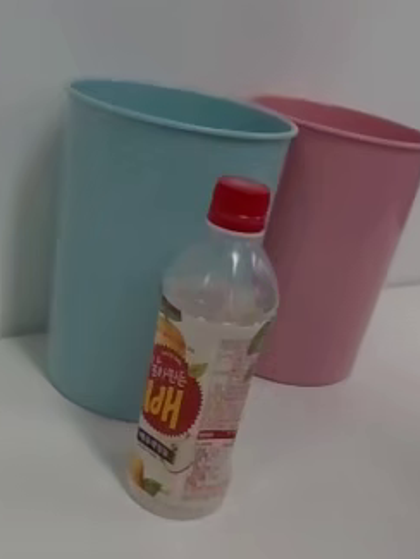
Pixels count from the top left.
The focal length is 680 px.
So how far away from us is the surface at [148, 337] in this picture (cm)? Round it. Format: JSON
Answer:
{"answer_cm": 47}
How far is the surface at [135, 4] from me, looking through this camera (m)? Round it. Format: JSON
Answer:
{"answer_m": 0.54}
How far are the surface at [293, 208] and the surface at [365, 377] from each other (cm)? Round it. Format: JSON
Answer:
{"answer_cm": 20}
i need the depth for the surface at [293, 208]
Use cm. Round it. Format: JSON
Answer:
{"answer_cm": 55}
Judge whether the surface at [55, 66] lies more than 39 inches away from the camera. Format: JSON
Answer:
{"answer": false}
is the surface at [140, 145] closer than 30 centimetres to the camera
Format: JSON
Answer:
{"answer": false}
